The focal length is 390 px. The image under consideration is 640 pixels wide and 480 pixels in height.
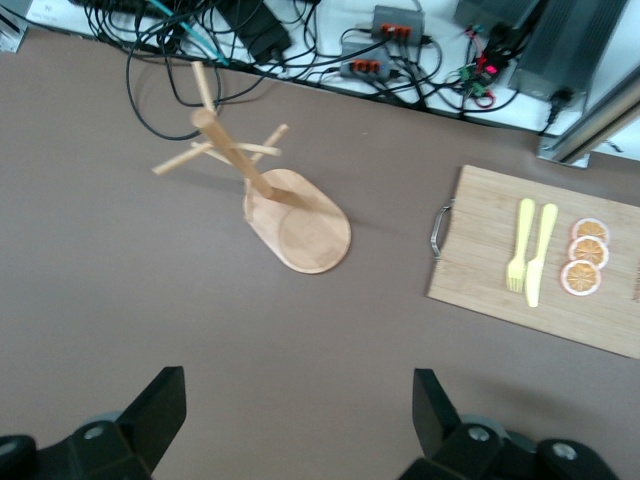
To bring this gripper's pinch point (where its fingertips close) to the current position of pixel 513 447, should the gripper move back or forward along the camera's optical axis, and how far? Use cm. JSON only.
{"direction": "back", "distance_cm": 5.7}

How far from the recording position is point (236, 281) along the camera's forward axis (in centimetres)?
69.8

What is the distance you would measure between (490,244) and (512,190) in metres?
0.101

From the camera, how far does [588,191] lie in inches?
25.63

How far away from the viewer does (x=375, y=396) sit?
63.7cm

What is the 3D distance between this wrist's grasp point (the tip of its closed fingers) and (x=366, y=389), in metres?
0.515

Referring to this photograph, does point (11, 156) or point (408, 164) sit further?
point (11, 156)

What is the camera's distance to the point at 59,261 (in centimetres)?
74.5

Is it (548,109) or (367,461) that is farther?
(548,109)

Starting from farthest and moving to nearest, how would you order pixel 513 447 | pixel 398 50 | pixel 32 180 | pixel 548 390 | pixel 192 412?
pixel 32 180
pixel 398 50
pixel 192 412
pixel 548 390
pixel 513 447

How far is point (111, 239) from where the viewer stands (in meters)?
0.740

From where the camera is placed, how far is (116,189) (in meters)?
0.758

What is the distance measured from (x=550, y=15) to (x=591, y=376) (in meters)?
0.607

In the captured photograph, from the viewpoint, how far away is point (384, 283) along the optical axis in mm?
667

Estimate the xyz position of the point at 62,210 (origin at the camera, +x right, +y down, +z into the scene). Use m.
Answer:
(-0.517, -0.067, 0.763)

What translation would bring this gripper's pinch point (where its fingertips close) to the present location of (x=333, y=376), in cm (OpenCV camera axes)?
(2.8, 16.0, 48.6)

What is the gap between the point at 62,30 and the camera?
33.09 inches

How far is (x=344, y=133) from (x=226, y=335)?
42.5 cm

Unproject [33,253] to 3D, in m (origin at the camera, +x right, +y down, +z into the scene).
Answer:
(-0.568, 0.018, 0.754)

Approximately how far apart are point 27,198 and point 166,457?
0.576 m

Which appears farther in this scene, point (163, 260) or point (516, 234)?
point (163, 260)

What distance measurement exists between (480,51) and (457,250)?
38.8cm

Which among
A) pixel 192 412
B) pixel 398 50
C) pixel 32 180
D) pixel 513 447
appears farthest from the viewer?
pixel 32 180

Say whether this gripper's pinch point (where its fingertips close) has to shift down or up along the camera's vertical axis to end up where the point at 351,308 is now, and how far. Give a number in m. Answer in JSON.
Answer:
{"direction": "down", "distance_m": 0.048}

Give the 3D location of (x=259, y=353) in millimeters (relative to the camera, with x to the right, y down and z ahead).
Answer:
(-110, 189, 671)

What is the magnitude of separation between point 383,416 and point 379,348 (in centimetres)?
10.8

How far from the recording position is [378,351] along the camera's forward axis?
649 mm
